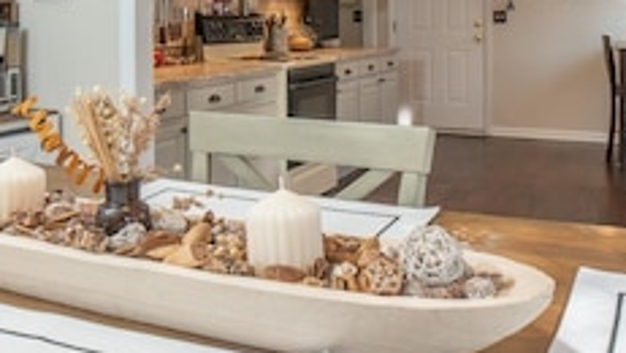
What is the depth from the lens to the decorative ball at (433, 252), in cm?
75.2
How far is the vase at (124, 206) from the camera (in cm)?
100.9
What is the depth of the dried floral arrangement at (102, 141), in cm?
101.7
